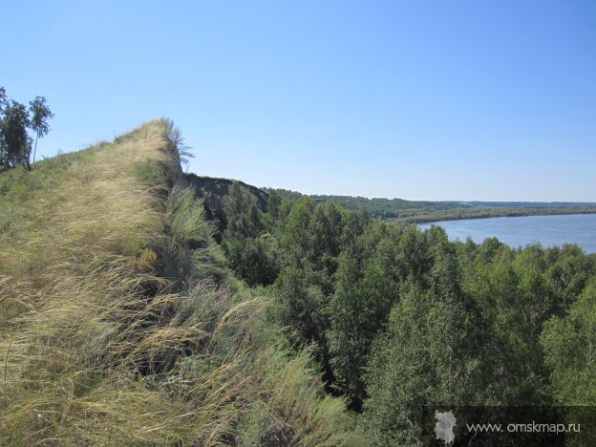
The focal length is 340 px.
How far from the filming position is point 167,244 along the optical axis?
5625mm

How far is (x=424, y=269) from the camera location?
28500mm

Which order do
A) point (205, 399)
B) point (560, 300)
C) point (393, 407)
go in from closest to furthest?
point (205, 399)
point (393, 407)
point (560, 300)

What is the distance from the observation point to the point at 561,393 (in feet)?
41.8

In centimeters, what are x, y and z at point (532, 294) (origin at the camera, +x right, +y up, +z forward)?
(1393, -423, 2048)

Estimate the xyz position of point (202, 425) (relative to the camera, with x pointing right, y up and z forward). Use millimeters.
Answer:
(-634, -1348, 2301)

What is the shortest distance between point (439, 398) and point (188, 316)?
36.2ft

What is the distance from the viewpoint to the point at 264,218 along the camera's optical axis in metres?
41.7

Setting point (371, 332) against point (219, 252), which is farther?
point (371, 332)

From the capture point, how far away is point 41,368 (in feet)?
6.93

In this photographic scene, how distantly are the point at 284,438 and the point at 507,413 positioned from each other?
41.1ft

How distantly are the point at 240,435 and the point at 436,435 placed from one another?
1073 centimetres

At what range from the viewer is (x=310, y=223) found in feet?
105

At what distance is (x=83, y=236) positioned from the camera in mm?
4207

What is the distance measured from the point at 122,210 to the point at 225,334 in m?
2.68

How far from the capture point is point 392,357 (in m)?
13.5

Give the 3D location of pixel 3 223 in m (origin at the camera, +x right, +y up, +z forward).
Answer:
(-3.78, -0.01, 4.42)

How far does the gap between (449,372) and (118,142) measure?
14.8 metres

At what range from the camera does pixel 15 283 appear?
9.69 ft

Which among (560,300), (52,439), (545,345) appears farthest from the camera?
(560,300)

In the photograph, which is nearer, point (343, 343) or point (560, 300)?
point (343, 343)

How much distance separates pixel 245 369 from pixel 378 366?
13.4 metres

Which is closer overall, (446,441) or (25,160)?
(446,441)
